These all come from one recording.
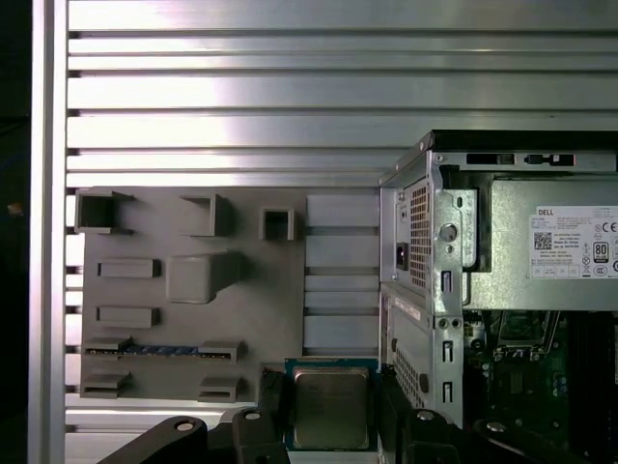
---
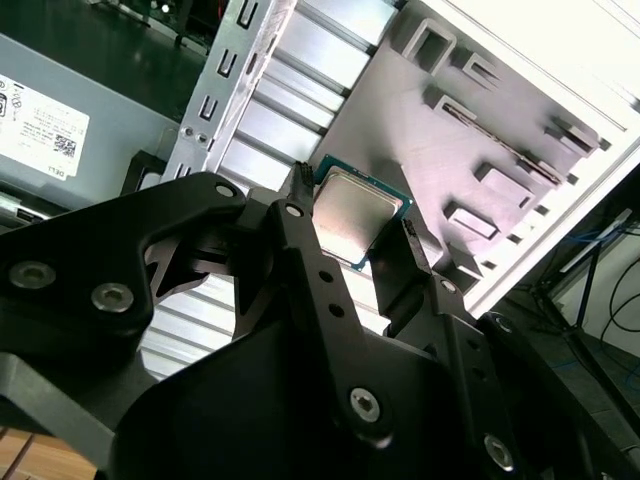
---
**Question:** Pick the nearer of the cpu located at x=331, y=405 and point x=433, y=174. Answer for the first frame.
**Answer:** The cpu located at x=331, y=405.

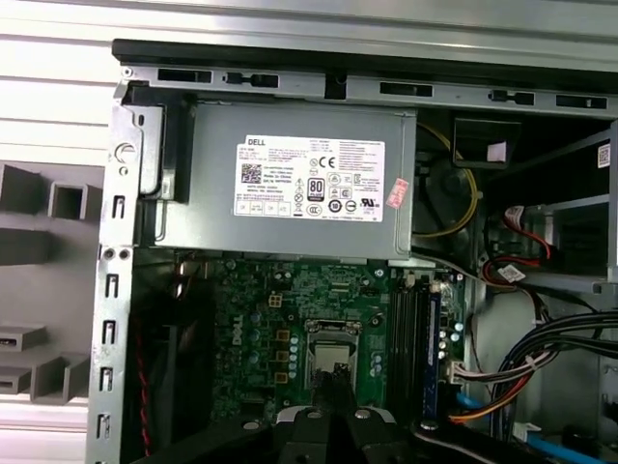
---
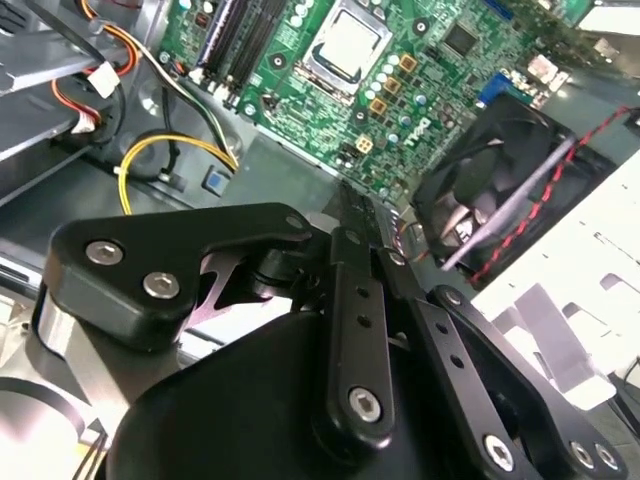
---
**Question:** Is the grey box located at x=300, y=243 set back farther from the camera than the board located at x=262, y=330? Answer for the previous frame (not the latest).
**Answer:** no

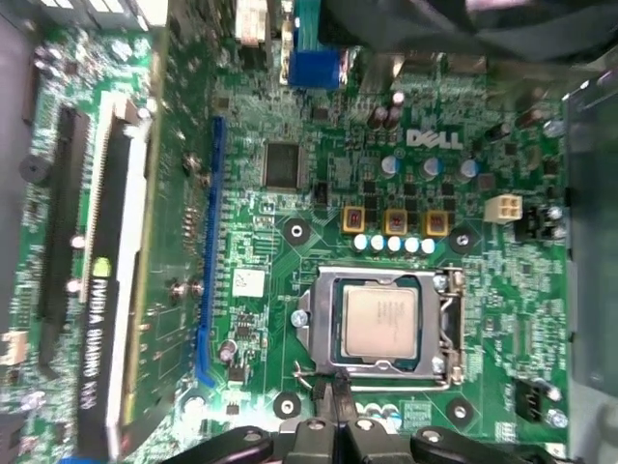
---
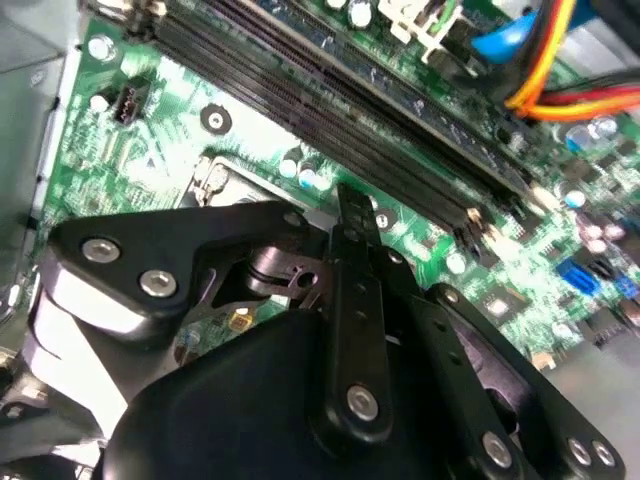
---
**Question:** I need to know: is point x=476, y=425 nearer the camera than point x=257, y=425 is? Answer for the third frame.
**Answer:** no

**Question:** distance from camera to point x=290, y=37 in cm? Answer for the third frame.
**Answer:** 35.6 cm, roughly.

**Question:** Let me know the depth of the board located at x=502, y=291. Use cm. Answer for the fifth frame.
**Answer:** Depth: 16.7 cm.

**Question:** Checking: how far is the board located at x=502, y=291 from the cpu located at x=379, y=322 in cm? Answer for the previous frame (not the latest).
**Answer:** Around 5.8 cm.

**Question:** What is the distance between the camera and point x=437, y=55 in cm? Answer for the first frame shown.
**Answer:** Somewhere near 38.0 cm.

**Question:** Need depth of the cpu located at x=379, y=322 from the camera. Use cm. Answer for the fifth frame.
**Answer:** 15.8 cm, roughly.

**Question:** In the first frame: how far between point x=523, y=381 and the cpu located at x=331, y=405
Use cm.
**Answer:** About 29.9 cm, straight-line.

